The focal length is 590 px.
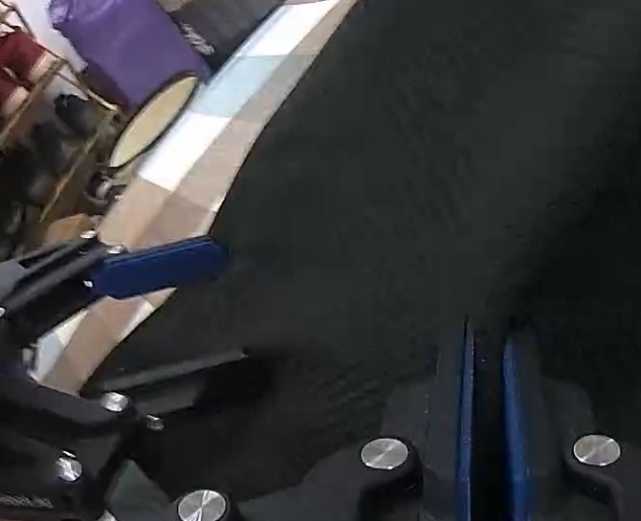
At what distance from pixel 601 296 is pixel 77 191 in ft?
5.39

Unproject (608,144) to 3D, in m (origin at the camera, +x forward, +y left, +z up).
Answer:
(0.159, -0.087, 0.035)

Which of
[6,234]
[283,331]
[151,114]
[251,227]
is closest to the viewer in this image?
[283,331]

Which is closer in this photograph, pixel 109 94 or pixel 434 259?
pixel 434 259

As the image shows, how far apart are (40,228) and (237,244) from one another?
1485 mm

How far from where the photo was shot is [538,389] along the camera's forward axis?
0.10 meters

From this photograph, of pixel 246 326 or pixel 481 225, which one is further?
pixel 246 326

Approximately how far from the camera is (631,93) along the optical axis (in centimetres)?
16.1

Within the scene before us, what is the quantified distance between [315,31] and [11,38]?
1437mm

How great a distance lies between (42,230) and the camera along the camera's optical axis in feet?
5.00

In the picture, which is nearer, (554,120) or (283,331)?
(554,120)

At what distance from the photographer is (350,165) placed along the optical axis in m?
0.23

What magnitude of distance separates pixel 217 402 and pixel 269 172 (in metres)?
0.11

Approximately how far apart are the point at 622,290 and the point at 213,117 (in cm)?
35.0

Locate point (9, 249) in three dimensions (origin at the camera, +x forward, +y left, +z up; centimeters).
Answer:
(153.2, 92.5, 0.3)

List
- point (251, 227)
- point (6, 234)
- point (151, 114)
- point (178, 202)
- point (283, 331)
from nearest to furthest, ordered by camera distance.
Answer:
point (283, 331) < point (251, 227) < point (178, 202) < point (151, 114) < point (6, 234)

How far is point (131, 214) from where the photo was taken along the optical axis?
1.394 ft

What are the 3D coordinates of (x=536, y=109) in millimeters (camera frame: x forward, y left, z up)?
(183, -73, 51)

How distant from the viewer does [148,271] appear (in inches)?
10.05

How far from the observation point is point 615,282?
14.9cm

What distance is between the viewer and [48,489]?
0.15m

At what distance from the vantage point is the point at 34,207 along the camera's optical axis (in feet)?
5.15

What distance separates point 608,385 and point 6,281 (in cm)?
24.4
